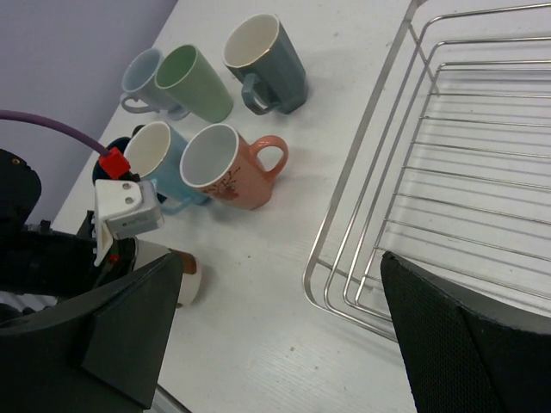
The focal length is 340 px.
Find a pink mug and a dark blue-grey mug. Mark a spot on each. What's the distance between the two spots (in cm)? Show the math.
Pink mug: at (228, 168), depth ≈ 35.2 cm
Dark blue-grey mug: at (267, 61), depth ≈ 38.8 cm
Offset across the image ≈ 13.4 cm
Depth offset = 38.8 − 35.2 = 3.6 cm
Straight-line distance = √(offset across the image² + depth offset²) = √(13.4² + 3.6²) = 13.9 cm
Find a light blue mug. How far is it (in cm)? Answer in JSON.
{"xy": [143, 77], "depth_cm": 56.2}
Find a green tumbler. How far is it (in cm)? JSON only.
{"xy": [194, 82], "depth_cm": 46.5}
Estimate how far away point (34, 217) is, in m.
0.688
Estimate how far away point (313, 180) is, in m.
0.422
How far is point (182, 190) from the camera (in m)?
0.447
